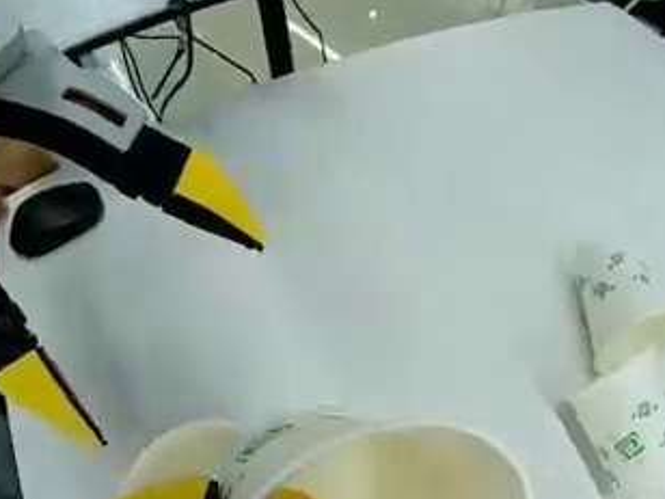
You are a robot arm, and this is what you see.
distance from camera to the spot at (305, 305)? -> approx. 33.2cm
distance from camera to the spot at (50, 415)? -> approx. 12.9cm
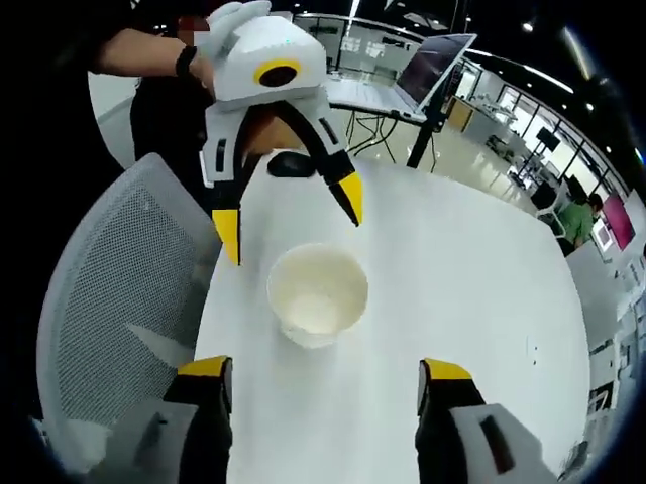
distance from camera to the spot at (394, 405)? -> approx. 20.7cm
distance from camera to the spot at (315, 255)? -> approx. 17.6cm
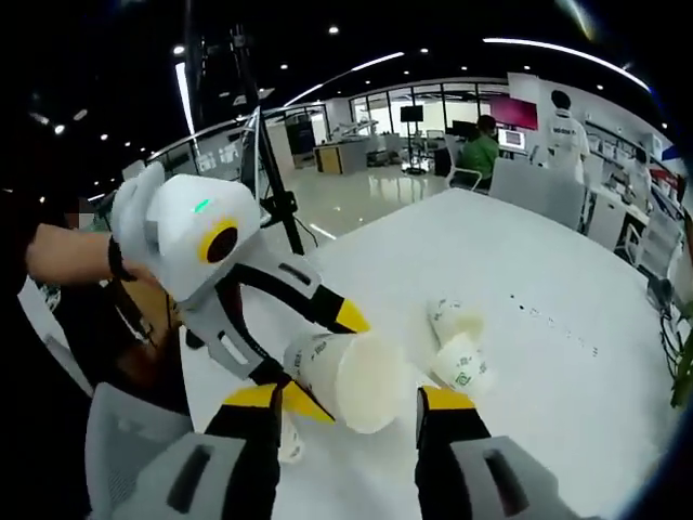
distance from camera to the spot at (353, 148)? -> approx. 405.2cm
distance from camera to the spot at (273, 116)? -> approx. 453.2cm
